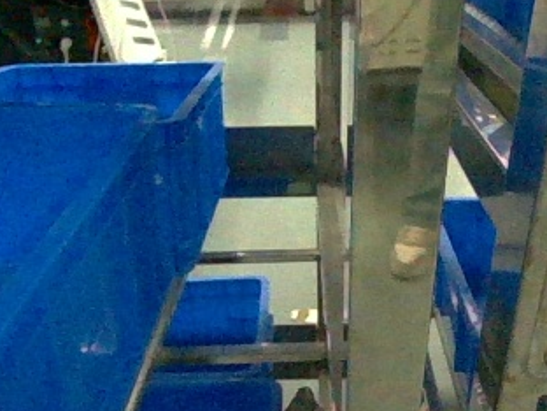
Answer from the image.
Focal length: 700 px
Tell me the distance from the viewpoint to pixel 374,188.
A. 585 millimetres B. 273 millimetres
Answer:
B.
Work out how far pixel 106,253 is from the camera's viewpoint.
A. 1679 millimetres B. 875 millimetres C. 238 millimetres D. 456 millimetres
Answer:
D.
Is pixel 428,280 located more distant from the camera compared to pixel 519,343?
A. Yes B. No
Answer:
B.
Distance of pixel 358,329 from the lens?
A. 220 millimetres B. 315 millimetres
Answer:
B.
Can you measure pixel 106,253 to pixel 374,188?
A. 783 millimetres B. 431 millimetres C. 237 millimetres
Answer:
C.
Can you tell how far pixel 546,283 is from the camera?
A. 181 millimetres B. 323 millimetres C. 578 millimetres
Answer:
B.
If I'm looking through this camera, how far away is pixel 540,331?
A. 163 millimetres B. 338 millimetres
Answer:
B.
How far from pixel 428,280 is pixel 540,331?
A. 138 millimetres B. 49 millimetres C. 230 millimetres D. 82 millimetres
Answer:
D.
